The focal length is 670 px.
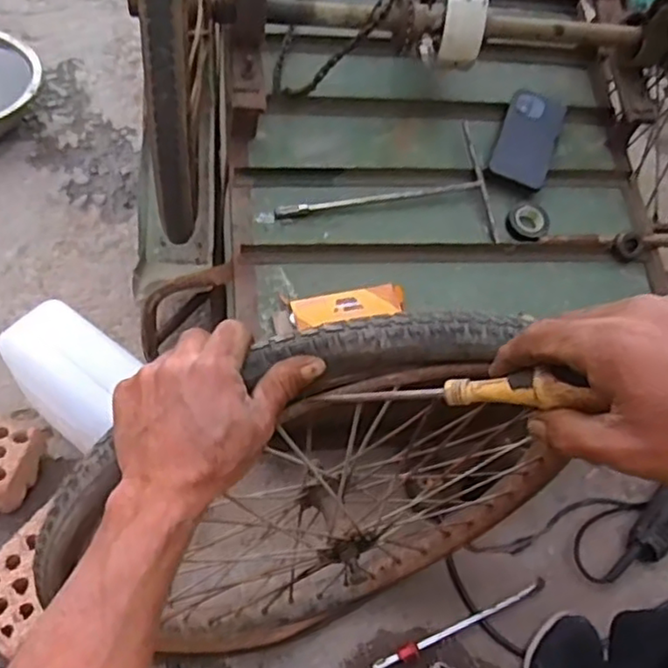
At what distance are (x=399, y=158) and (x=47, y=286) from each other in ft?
2.219

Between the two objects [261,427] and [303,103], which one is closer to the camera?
[261,427]

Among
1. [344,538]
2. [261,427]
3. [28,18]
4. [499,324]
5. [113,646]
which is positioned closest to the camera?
[113,646]

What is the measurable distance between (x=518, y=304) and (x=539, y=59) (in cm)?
45.1

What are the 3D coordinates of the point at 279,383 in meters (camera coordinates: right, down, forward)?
(-0.036, 0.033, 0.436)

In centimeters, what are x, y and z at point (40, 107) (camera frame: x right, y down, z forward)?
(-67.6, -51.7, 158.3)

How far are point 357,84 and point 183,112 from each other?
0.386 metres

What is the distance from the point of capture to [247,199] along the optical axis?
3.011 ft

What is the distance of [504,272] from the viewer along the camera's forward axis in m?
0.924

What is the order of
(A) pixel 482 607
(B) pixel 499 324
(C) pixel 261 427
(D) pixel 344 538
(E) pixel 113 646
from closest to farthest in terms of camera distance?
(E) pixel 113 646 → (C) pixel 261 427 → (B) pixel 499 324 → (D) pixel 344 538 → (A) pixel 482 607

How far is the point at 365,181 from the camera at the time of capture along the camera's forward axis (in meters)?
0.960

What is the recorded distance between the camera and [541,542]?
3.290ft

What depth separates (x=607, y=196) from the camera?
1039 millimetres

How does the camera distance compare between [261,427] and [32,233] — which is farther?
[32,233]

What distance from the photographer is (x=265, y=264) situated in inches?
34.57

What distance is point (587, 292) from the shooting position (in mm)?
948

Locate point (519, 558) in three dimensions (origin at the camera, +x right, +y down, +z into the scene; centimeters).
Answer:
(27.8, 33.7, 98.3)

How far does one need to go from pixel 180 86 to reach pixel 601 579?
0.865m

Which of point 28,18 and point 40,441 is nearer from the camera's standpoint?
point 40,441

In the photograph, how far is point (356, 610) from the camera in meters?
0.898

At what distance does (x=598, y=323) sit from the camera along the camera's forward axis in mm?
328

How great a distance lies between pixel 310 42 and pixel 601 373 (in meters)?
0.851

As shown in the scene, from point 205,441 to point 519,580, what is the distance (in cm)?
71.2
